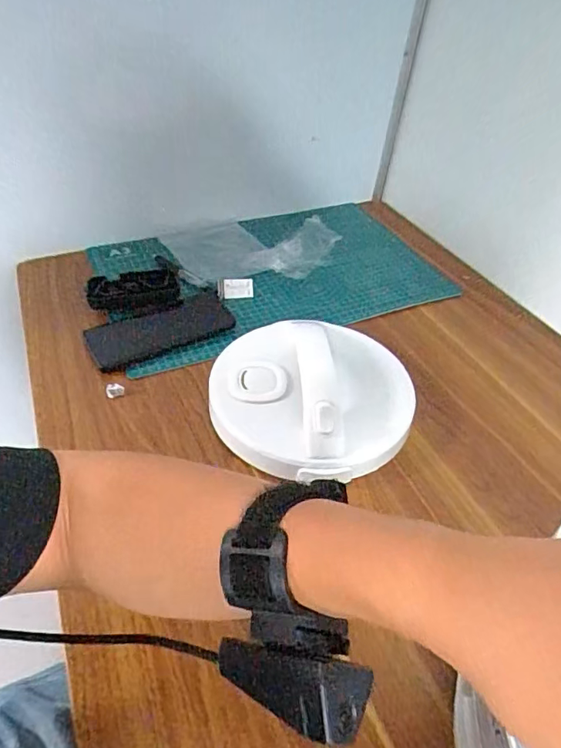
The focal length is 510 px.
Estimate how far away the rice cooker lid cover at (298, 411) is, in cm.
50.3
